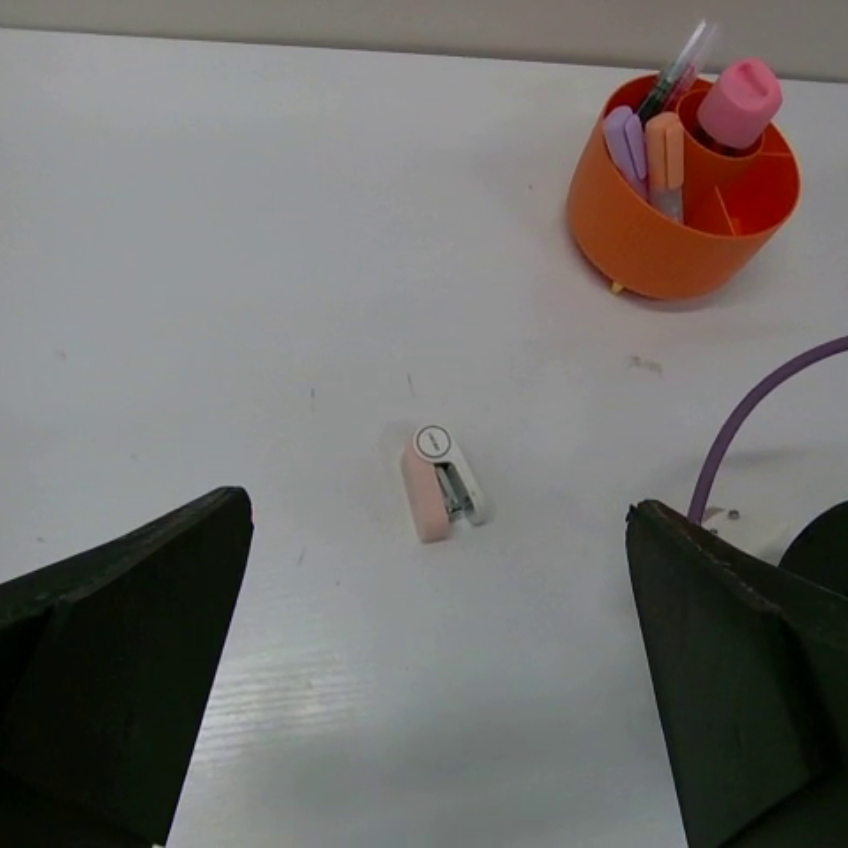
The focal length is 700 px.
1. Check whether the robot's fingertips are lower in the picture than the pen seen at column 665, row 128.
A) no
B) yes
B
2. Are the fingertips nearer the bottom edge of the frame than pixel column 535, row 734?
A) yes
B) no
B
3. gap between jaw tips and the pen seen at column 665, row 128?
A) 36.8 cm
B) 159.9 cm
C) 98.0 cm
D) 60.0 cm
A
